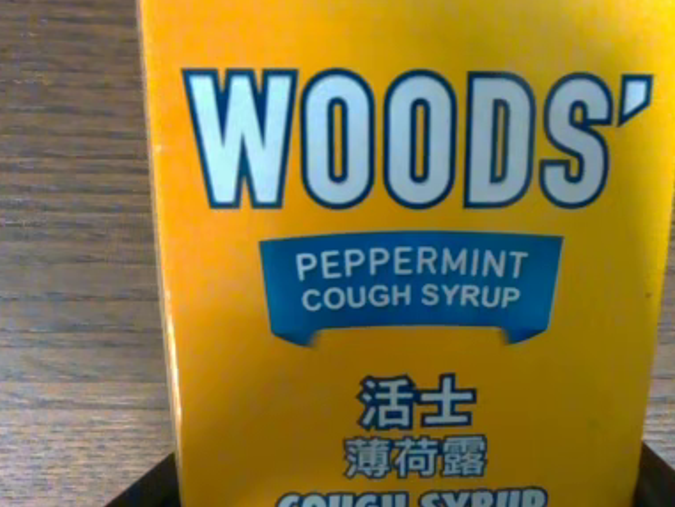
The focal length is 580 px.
Which is further off, point (108, 270) or point (567, 376)? Return JSON. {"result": "point (108, 270)"}
the camera and point (656, 374) more than 0.04m apart? Return JSON. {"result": true}
What depth would a depth sensor at the camera report for point (617, 499), in metres? Roughly is fine. Return JSON. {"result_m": 0.07}
How far is point (188, 330) from point (617, 499), in metres? Roughly is fine. Return JSON. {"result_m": 0.05}
Is point (188, 330) less than 0.03m from the camera? Return JSON. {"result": false}
